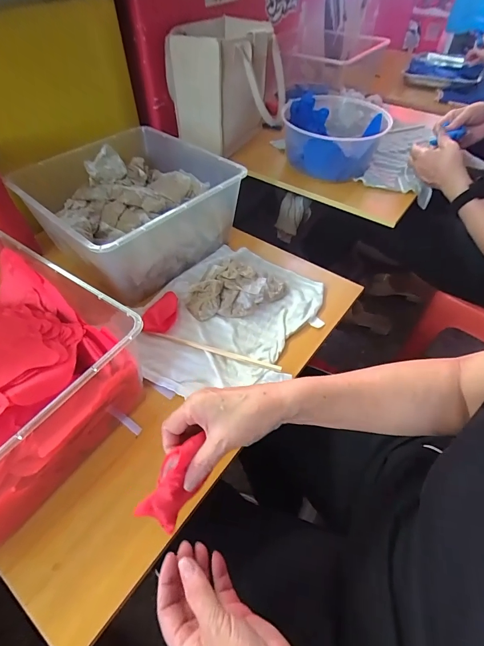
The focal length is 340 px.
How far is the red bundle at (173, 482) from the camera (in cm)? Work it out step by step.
Endpoints: (204, 432), (154, 519)
Physical size ≈ 9.6 cm
Apparent size = √((204 - 154)² + (519 - 432)²) = 100 px
Distance from the camera = focal length × physical size / apparent size = 340 × 9.6 / 100 = 32.6 cm
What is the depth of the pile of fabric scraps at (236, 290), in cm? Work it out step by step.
Endpoints: (193, 316), (275, 277)
Physical size ≈ 15.0 cm
Apparent size = √((275 - 193)² + (316 - 277)²) = 91 px
Distance from the camera = focal length × physical size / apparent size = 340 × 15.0 / 91 = 56.0 cm
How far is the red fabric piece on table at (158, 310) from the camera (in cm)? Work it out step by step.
Endpoints: (142, 330), (178, 299)
Physical size ≈ 7.4 cm
Apparent size = √((178 - 142)² + (330 - 299)²) = 48 px
Distance from the camera = focal length × physical size / apparent size = 340 × 7.4 / 48 = 52.4 cm
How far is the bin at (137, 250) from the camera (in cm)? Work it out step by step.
Endpoints: (92, 281), (234, 163)
Physical size ≈ 33.3 cm
Apparent size = √((234 - 92)² + (281 - 163)²) = 185 px
Distance from the camera = focal length × physical size / apparent size = 340 × 33.3 / 185 = 61.2 cm
